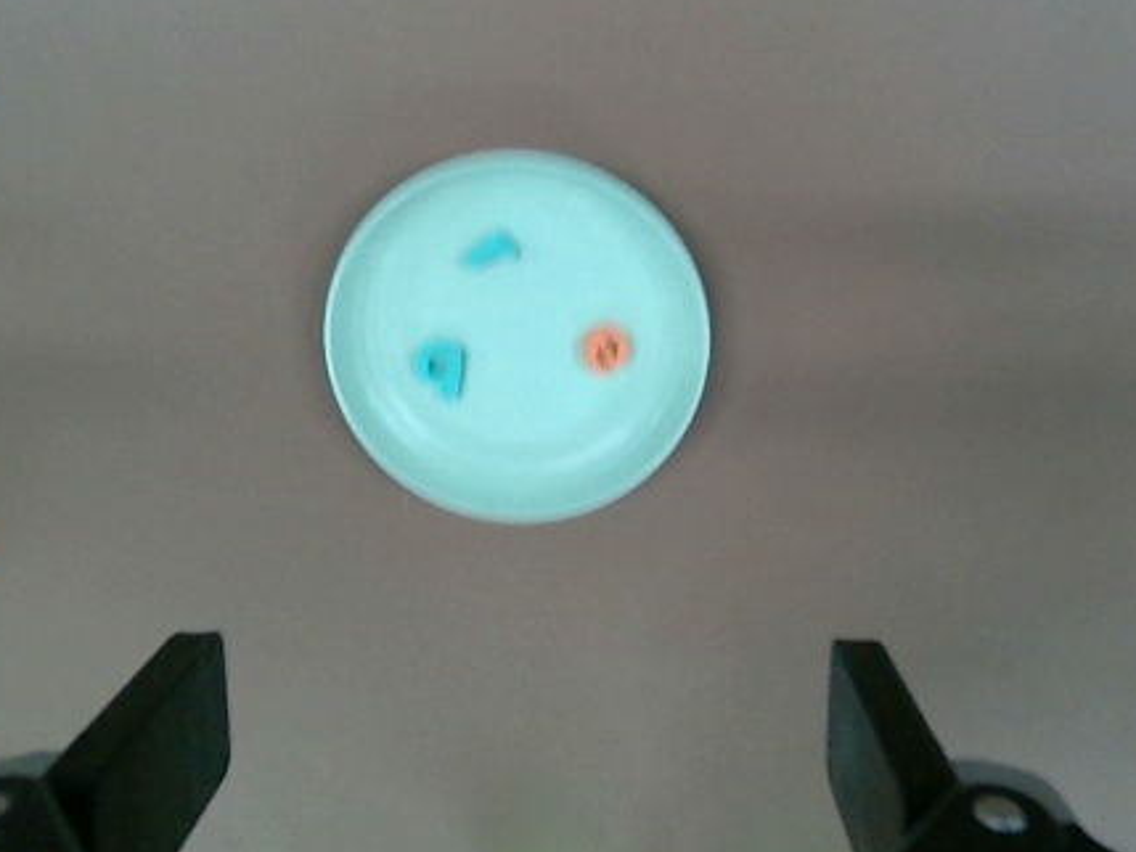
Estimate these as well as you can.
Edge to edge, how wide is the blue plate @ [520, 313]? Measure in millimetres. 198 millimetres
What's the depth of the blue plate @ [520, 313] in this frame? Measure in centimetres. 54.8 centimetres
